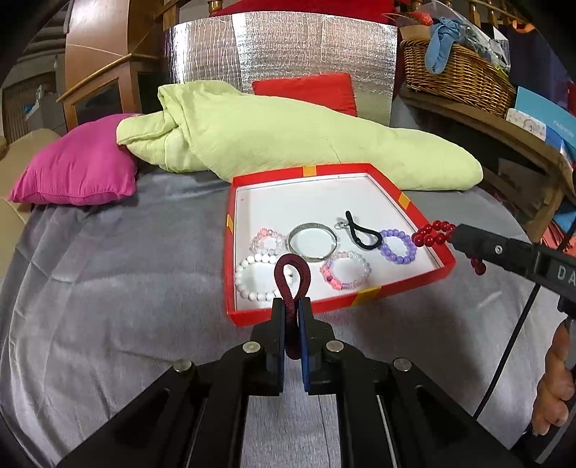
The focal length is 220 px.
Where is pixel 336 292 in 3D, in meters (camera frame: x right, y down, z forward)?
(0.051, 0.048, 0.229)

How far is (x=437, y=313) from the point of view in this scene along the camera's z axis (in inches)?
7.81

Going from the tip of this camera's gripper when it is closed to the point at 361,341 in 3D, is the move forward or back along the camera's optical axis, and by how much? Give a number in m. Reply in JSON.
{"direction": "forward", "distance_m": 0.055}

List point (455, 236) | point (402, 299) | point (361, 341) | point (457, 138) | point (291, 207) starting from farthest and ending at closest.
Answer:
1. point (457, 138)
2. point (291, 207)
3. point (402, 299)
4. point (361, 341)
5. point (455, 236)

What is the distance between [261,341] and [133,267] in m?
0.270

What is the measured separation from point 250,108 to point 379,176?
0.268 metres

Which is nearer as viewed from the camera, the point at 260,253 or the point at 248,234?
the point at 260,253

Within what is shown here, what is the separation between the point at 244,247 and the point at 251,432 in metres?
0.216

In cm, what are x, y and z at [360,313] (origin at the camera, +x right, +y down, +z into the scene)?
(7.4, 6.7, 21.0)

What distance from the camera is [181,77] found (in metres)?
0.658

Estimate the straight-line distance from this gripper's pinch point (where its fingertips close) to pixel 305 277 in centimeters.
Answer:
2.0

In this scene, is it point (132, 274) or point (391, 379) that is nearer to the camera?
point (391, 379)

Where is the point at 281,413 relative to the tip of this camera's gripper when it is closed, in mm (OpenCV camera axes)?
(-5, 98, 10)

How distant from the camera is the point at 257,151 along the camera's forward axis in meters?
0.362

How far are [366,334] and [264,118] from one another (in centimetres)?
36.5

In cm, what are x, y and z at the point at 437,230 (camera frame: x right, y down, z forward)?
(12.1, -1.3, 14.9)

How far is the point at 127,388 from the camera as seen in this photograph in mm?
137

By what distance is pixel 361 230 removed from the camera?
0.941ft

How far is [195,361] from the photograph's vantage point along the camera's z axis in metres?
0.172

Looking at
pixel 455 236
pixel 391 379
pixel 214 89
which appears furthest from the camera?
pixel 214 89

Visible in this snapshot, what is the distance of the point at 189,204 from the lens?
38.8cm

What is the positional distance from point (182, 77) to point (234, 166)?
0.743 m

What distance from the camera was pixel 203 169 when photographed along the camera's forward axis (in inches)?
15.52

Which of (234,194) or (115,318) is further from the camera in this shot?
(234,194)

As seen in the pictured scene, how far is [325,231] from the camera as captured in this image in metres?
0.295

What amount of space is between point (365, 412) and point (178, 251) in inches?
11.75

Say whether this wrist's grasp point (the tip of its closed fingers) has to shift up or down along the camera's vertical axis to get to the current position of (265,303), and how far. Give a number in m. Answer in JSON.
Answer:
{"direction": "down", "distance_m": 0.023}
